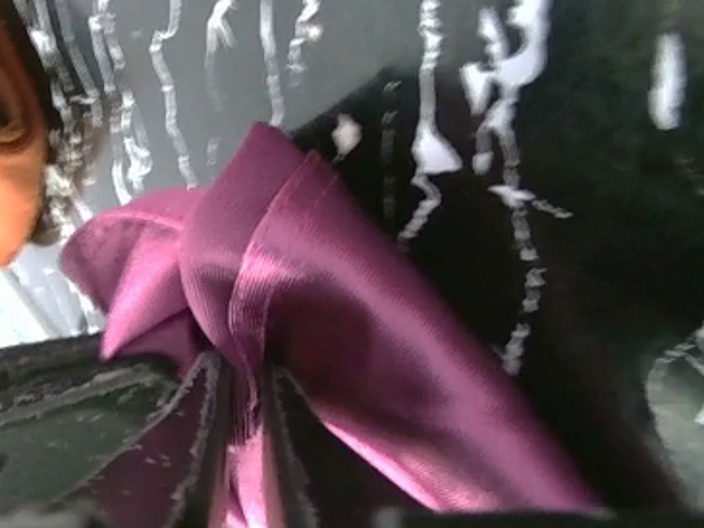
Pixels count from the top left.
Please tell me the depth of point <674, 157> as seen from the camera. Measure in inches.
Estimated at 3.6 inches.
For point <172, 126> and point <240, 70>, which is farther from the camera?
Point <172, 126> is farther.
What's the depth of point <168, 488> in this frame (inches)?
That's 3.2 inches.
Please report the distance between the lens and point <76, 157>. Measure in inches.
10.2 inches from the camera.
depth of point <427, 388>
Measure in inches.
It's roughly 4.9 inches from the lens.
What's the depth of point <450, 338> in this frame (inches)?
It's about 4.9 inches away.
